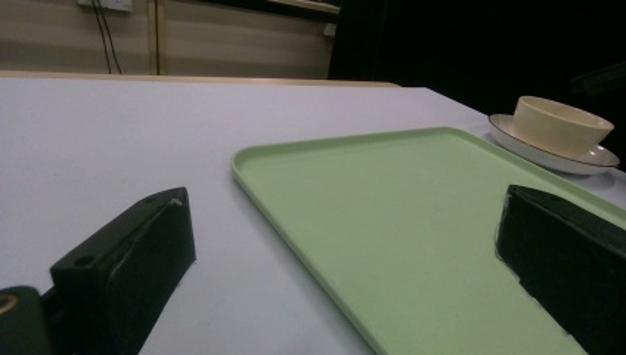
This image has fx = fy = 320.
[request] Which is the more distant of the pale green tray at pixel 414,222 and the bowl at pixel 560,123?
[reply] the bowl
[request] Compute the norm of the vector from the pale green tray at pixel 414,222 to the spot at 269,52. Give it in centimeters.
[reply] 158.8 centimeters
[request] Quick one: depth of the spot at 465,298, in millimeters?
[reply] 207 millimeters
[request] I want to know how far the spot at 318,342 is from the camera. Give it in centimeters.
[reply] 16.3 centimeters
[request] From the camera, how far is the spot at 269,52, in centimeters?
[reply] 166.4 centimeters
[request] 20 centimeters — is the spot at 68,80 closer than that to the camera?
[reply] no
